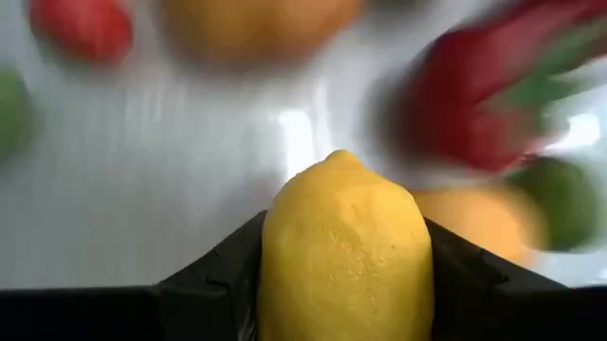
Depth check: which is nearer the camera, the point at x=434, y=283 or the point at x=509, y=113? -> the point at x=434, y=283
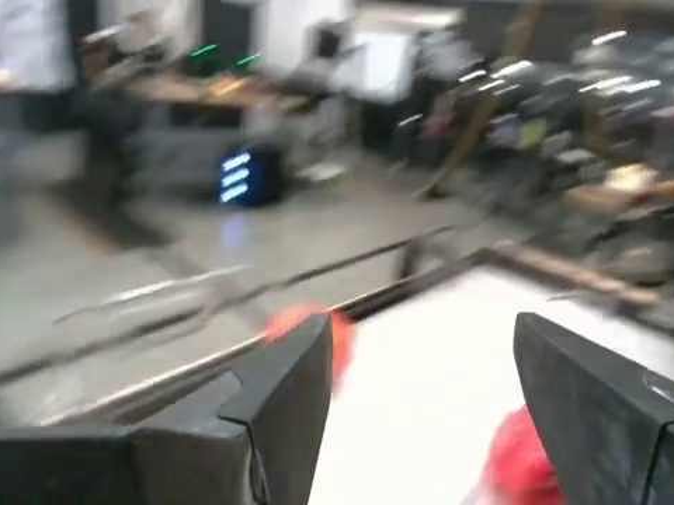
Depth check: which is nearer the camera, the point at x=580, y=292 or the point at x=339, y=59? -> the point at x=580, y=292
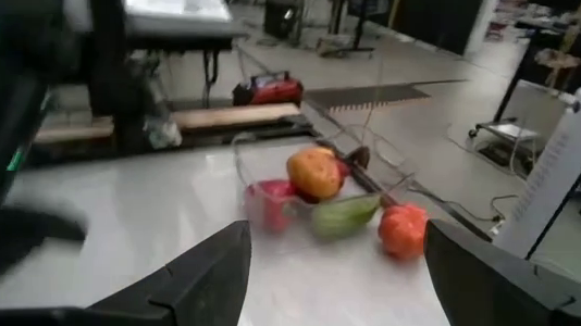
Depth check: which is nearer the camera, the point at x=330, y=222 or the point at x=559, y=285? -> the point at x=559, y=285
